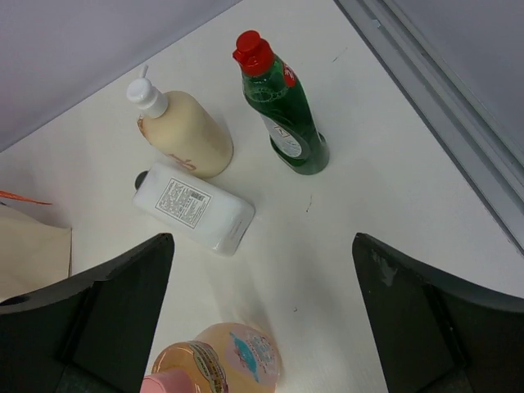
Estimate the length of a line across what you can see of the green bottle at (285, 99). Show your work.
Physical size ≈ 4.5 cm
Edges: (260, 113), (303, 90)
Size in the image = √((303 − 260)² + (113 − 90)²) = 49 px
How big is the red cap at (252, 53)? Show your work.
Physical size ≈ 3.3 cm
Edges: (240, 35), (265, 71)
Size in the image = √((265 − 240)² + (71 − 35)²) = 44 px
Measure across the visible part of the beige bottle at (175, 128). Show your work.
Physical size ≈ 7.3 cm
Edges: (160, 150), (196, 101)
Size in the image = √((196 − 160)² + (150 − 101)²) = 61 px
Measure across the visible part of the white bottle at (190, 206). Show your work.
Physical size ≈ 7.2 cm
Edges: (178, 231), (203, 181)
Size in the image = √((203 − 178)² + (231 − 181)²) = 56 px
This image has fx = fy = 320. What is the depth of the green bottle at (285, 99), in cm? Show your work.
Distance from the camera = focal length × physical size / size in the image = 320 × 4.5 / 49 = 29.4 cm
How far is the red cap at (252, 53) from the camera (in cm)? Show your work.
Distance from the camera = focal length × physical size / size in the image = 320 × 3.3 / 44 = 24.0 cm
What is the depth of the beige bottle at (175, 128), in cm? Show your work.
Distance from the camera = focal length × physical size / size in the image = 320 × 7.3 / 61 = 38.3 cm
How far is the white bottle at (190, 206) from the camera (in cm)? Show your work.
Distance from the camera = focal length × physical size / size in the image = 320 × 7.2 / 56 = 41.1 cm
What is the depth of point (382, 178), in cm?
39.6
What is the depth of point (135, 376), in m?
0.109
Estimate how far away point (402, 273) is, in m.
0.097
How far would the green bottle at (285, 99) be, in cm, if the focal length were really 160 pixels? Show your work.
Distance from the camera = focal length × physical size / size in the image = 160 × 4.5 / 49 = 14.7 cm
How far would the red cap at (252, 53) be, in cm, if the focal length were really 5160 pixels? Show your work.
Distance from the camera = focal length × physical size / size in the image = 5160 × 3.3 / 44 = 387.0 cm
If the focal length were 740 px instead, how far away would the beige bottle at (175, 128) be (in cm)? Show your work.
Distance from the camera = focal length × physical size / size in the image = 740 × 7.3 / 61 = 88.6 cm
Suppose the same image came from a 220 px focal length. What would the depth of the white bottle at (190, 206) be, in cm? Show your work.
Distance from the camera = focal length × physical size / size in the image = 220 × 7.2 / 56 = 28.3 cm
